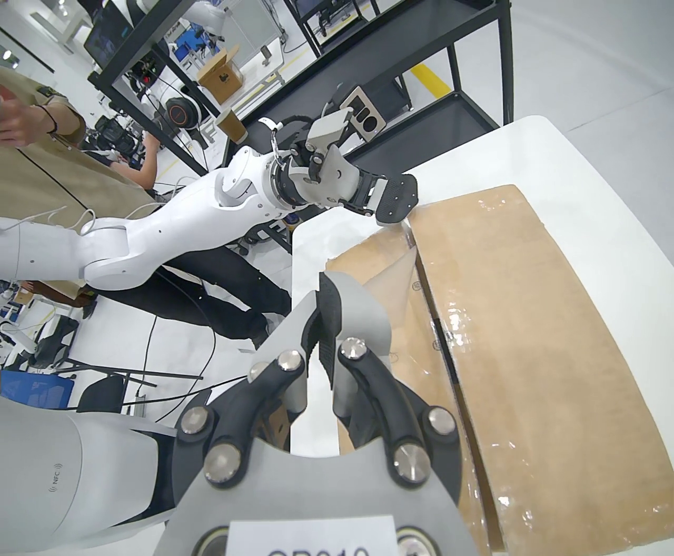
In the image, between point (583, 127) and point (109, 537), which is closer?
point (109, 537)

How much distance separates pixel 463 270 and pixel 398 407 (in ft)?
0.713

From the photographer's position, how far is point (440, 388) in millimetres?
218

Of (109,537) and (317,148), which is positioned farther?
(109,537)

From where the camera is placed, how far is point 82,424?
0.414 m

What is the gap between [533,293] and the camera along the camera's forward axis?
215 mm

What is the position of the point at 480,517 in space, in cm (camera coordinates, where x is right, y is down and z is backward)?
(10.5, 16.7, -16.6)

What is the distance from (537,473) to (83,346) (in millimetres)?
3445

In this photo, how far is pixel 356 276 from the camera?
31.5cm

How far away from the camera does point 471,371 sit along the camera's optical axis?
20.6 centimetres

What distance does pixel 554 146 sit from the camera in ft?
1.421

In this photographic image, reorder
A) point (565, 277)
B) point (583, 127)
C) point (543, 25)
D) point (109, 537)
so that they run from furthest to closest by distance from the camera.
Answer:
point (543, 25)
point (583, 127)
point (109, 537)
point (565, 277)

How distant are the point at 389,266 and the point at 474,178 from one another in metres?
0.340

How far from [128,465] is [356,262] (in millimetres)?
548

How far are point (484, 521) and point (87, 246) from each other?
24.79 inches

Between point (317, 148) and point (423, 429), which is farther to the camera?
point (317, 148)

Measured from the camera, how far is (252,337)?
124.1 centimetres

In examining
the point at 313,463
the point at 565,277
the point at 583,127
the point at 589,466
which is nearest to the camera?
the point at 313,463

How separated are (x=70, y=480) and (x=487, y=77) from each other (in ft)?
7.080

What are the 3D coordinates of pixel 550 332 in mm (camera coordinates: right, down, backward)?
(177, 45, -197)

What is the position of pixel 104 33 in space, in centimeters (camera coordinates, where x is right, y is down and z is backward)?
(-102.9, -111.3, -101.3)

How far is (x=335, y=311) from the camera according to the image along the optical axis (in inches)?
3.65

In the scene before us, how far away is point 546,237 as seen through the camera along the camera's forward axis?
232 millimetres
